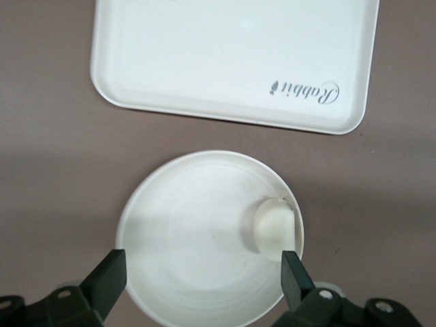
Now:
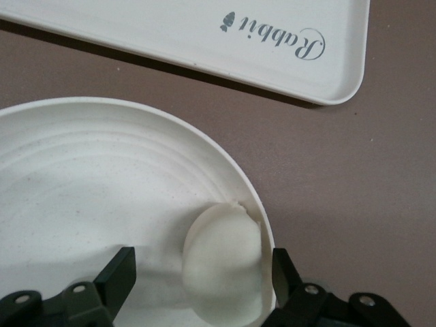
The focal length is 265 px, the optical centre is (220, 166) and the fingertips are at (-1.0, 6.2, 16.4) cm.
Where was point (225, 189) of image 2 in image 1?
[275, 190]
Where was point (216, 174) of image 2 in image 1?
[269, 182]
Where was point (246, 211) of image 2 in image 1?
[286, 202]
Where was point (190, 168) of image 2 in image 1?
[255, 179]
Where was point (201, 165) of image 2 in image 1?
[261, 178]
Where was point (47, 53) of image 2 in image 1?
[175, 123]
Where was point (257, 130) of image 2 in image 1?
[293, 152]
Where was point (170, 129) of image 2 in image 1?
[245, 162]
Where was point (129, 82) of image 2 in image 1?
[219, 133]
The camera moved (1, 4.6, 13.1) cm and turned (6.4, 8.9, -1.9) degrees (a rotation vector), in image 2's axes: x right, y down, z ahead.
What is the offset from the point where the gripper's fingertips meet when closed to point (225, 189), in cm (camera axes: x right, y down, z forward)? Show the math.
Same point in image 1: (275, 190)
Lens distortion: small
Corrected for the turn = (275, 190) rotated by (-6.4, -8.9, 1.9) degrees = (232, 221)
Disparity in y = 221 - 189 = 32 px
Pixels from centre = 221 - 166 = 55 px
Depth = (focal length × move down - pixels from centre × move ahead) / disparity = (265 × 4.6 - 55 × 13.1) / 32 = (1219 - 720.5) / 32 = 498.5 / 32 = 15.6 cm
Right of the camera = (x - centre x) × depth / focal length = (225 - 220) × 15.6 / 265 = 0.3 cm
Down from the camera = (y - centre y) × depth / focal length = (189 - 166) × 15.6 / 265 = 1.4 cm
Offset = (right, down, depth) - fingertips = (0.3, 1.4, 15.6) - (-1.0, 6.2, 16.4) = (1.3, -4.8, -0.8) cm
Between the fingers? no
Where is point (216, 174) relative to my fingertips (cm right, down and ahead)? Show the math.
Same point in image 1: (269, 182)
Lens distortion: small
Corrected for the turn = (269, 182) rotated by (-6.4, -8.9, 1.9) degrees = (227, 213)
Disparity in y = 213 - 174 = 39 px
Pixels from centre = 213 - 166 = 47 px
Depth = (focal length × move down - pixels from centre × move ahead) / disparity = (265 × 4.6 - 47 × 13.1) / 39 = (1219 - 615.7) / 39 = 603.3 / 39 = 15.5 cm
Right of the camera = (x - centre x) × depth / focal length = (216 - 220) × 15.5 / 265 = -0.2 cm
Down from the camera = (y - centre y) × depth / focal length = (174 - 166) × 15.5 / 265 = 0.5 cm
Offset = (right, down, depth) - fingertips = (-0.2, 0.5, 15.5) - (-1.0, 6.2, 16.4) = (0.8, -5.7, -0.9) cm
Between the fingers? no
